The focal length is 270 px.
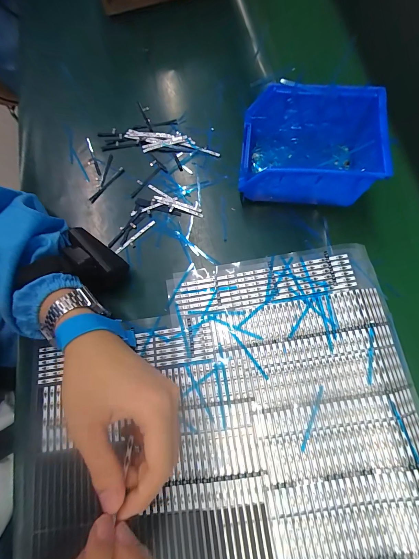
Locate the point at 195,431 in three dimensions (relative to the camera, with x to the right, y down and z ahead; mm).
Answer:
(-13, 147, 266)

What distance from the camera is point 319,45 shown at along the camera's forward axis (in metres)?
0.844

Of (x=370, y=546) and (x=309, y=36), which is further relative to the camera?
(x=309, y=36)

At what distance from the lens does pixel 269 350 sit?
11.20 inches

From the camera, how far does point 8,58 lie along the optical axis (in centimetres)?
62.3

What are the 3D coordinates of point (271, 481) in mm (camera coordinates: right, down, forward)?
(56, 184, 251)

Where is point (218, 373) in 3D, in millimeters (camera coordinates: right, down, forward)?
(9, 96, 279)

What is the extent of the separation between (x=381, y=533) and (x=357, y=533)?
0.020 meters

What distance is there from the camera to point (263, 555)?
23.7 centimetres

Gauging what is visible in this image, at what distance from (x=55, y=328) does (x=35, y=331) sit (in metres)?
0.044

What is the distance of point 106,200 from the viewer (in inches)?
13.74

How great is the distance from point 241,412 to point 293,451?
0.189 feet

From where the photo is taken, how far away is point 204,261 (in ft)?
1.045

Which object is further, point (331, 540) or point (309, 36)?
point (309, 36)

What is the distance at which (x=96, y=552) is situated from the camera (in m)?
0.165

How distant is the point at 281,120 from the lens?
32.1 cm

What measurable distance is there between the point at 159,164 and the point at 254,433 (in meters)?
0.334

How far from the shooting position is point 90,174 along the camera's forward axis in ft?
1.190

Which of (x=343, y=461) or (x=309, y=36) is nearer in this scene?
(x=343, y=461)

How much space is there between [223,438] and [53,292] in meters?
0.208

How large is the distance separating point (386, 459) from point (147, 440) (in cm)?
21.7
